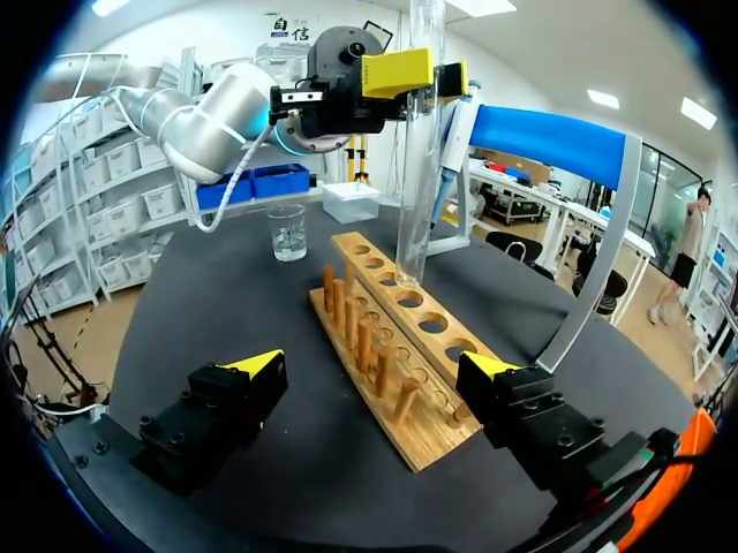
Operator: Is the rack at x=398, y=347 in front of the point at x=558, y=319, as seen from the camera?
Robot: yes
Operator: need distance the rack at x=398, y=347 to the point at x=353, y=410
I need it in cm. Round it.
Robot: 8 cm
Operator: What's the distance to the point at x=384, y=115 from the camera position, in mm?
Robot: 175 mm
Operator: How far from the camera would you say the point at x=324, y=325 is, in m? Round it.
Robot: 0.26 m
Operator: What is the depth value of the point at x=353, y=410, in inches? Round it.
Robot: 7 in
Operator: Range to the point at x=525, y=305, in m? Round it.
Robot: 0.31 m
